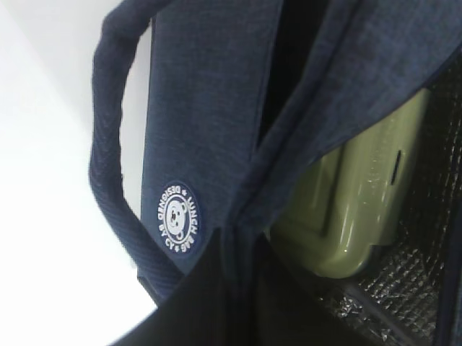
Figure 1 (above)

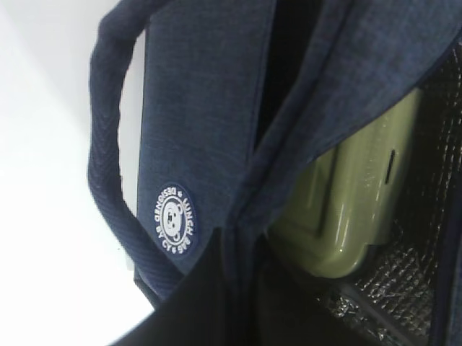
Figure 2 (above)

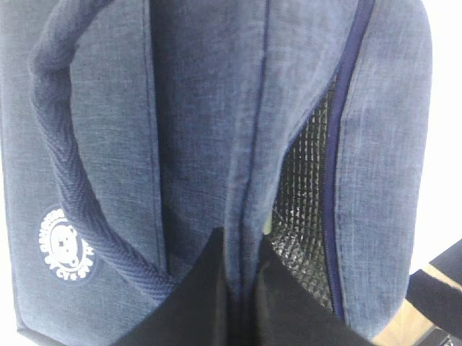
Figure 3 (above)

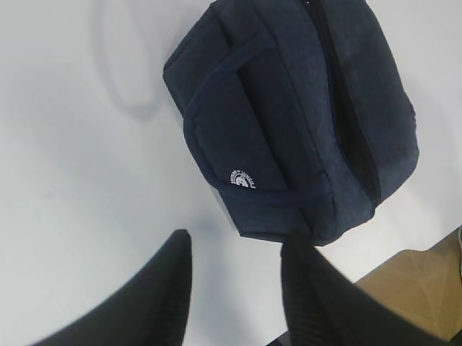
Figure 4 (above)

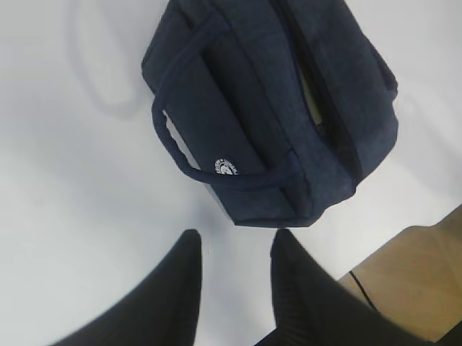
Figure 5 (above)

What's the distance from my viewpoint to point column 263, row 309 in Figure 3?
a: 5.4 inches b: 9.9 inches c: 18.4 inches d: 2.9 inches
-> d
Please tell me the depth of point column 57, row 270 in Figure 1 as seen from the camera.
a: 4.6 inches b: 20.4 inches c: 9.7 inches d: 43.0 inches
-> c
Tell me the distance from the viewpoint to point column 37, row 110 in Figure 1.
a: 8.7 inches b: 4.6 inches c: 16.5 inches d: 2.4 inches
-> a
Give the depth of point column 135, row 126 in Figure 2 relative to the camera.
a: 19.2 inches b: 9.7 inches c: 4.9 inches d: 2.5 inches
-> b
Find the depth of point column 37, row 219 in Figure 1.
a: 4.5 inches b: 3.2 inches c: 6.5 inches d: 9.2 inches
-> d
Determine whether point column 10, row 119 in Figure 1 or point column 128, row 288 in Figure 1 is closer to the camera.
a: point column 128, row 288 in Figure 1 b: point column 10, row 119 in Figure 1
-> b
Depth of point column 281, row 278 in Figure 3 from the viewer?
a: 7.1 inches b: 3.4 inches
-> b
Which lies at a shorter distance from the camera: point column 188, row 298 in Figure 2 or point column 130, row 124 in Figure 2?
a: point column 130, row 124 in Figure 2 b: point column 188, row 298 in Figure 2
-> b
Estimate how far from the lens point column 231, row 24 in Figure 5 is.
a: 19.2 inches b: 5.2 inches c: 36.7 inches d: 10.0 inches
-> d
